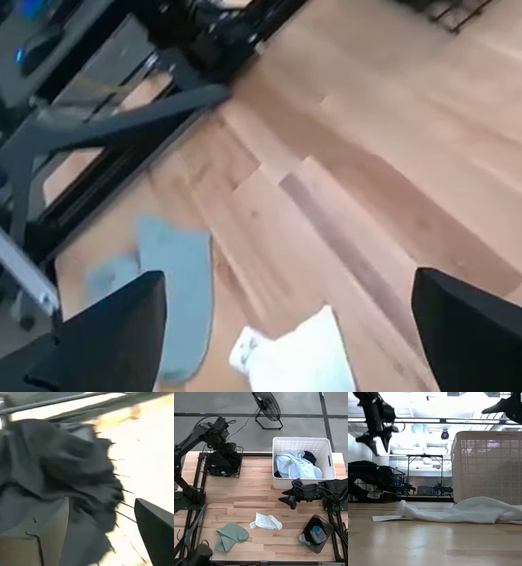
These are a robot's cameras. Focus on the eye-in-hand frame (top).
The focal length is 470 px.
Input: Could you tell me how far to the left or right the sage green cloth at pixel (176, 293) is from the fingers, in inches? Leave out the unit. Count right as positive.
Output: -4
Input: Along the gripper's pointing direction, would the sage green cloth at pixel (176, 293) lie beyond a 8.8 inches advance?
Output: Yep.
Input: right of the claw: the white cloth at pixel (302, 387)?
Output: Yep.
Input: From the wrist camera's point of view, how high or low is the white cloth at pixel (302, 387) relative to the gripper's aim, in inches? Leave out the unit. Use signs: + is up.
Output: -8
